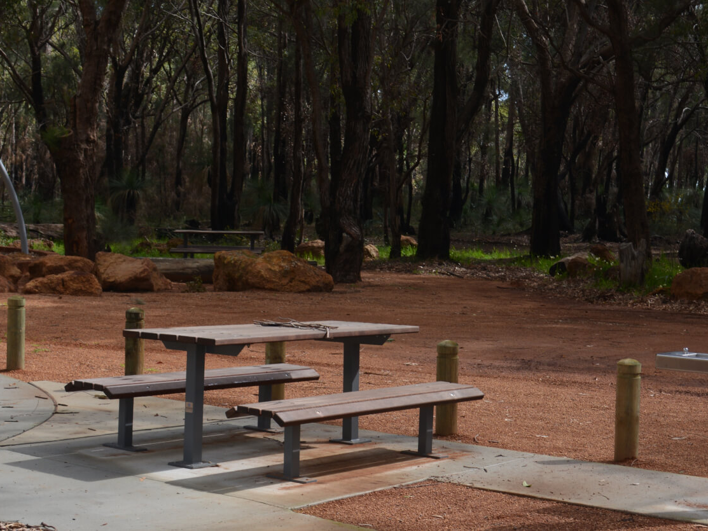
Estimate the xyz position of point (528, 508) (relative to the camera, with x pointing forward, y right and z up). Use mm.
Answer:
(4905, 895, -1249)

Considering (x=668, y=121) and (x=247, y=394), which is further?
(x=668, y=121)

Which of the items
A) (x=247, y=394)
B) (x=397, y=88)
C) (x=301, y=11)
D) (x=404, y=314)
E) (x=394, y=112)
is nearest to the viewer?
(x=247, y=394)

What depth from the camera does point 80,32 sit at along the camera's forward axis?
35242 mm

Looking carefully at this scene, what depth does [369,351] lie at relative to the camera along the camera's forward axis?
38.8 ft

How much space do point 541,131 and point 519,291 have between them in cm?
1022

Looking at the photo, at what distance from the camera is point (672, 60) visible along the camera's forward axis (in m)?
30.5

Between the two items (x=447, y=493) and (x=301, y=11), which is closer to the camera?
(x=447, y=493)

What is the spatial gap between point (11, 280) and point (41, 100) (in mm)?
19720

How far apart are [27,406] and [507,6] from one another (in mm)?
25380

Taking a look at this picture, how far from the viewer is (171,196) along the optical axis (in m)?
54.1

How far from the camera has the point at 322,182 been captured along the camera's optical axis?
20.7 m

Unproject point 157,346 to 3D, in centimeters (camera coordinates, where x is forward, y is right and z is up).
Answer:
(1198, -239, -99)

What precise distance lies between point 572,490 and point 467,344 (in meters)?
7.28

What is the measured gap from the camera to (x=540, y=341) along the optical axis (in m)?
13.0

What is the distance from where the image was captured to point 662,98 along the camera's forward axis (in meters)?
45.1

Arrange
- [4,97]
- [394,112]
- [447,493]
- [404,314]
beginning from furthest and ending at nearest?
[4,97] > [394,112] > [404,314] > [447,493]

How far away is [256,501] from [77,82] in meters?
44.6

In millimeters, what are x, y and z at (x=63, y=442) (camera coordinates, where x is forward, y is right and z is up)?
(6356, -1863, -1138)

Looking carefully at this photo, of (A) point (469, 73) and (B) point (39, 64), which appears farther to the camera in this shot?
(A) point (469, 73)

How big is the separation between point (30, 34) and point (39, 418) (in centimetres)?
2858

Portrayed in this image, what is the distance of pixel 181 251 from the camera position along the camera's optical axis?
86.2 ft

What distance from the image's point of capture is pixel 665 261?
79.6 ft
